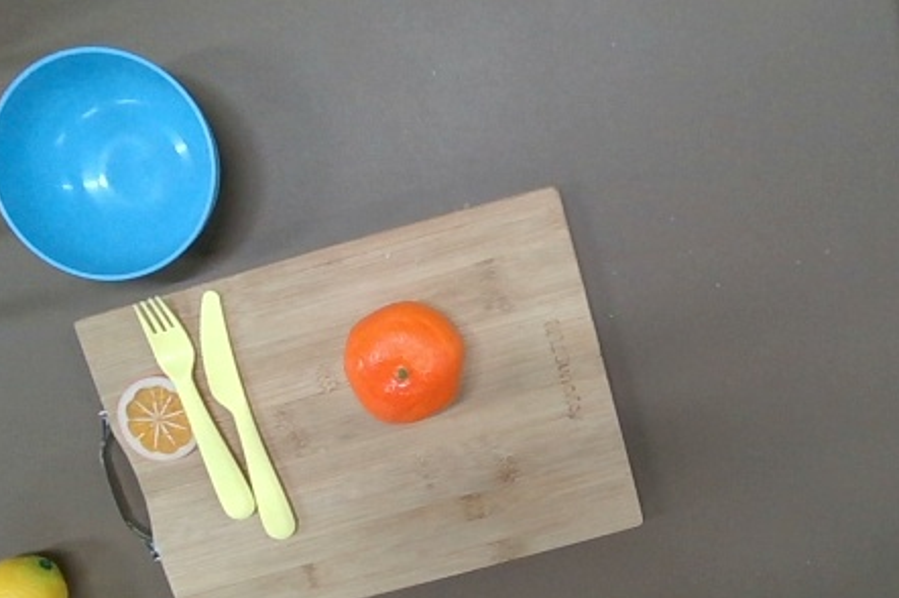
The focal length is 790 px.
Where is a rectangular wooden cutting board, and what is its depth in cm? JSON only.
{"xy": [513, 474], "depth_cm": 53.7}
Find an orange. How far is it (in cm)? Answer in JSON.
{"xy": [405, 352], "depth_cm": 47.1}
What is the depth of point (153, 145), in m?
0.498
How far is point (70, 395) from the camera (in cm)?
54.0
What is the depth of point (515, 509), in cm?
54.1
